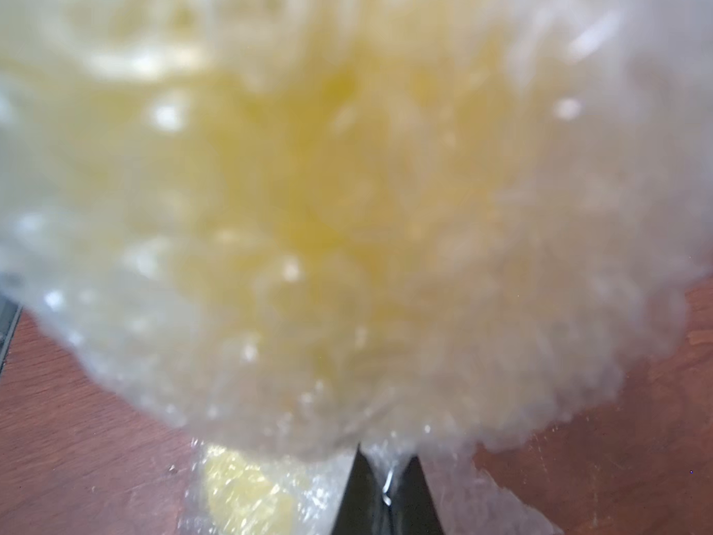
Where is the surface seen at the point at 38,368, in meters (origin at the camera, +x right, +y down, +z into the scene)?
(-0.159, 0.047, 0.195)

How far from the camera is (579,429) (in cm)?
14.9

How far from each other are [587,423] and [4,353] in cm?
29.2

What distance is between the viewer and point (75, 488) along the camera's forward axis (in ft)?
0.53

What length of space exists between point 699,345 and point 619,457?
77 millimetres

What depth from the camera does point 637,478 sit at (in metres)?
0.14

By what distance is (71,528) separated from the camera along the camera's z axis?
0.507 ft

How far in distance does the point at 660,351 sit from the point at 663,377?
0.01 m

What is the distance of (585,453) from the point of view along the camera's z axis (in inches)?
5.65

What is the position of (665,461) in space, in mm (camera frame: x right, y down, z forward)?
(131, 77, 138)

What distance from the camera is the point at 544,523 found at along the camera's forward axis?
0.13m

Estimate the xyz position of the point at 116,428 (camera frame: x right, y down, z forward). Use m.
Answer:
(-0.108, 0.068, 0.174)

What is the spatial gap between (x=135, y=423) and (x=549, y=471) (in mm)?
184

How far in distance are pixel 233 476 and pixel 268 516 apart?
2.4 centimetres

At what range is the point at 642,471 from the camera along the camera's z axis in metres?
0.14

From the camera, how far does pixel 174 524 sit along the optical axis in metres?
0.15

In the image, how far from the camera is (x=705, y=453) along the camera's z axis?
138 mm
